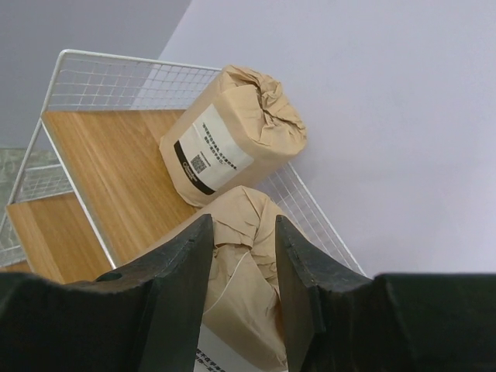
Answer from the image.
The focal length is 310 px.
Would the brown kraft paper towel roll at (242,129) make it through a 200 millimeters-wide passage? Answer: yes
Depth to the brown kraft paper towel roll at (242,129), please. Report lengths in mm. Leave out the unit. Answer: 243
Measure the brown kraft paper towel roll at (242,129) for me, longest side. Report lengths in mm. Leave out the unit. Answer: 138
